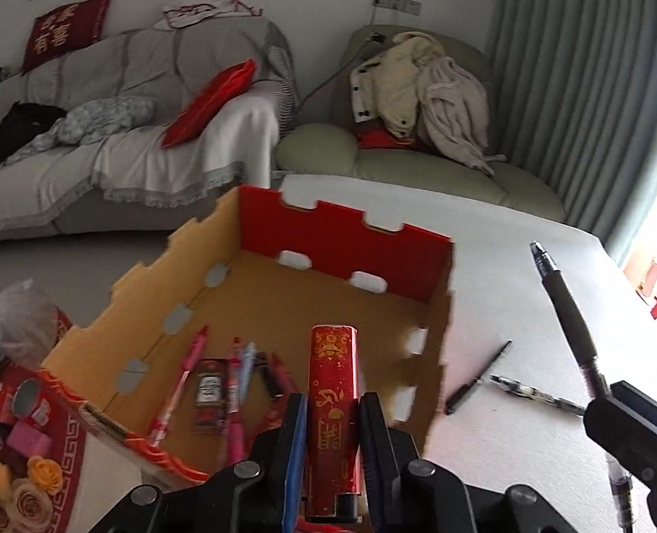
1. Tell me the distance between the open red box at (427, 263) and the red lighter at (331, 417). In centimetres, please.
26.3 centimeters
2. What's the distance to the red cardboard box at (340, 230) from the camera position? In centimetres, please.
35.8 centimeters
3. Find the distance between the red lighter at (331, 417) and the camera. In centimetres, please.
11.0 centimeters
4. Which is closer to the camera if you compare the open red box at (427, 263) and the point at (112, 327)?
the point at (112, 327)
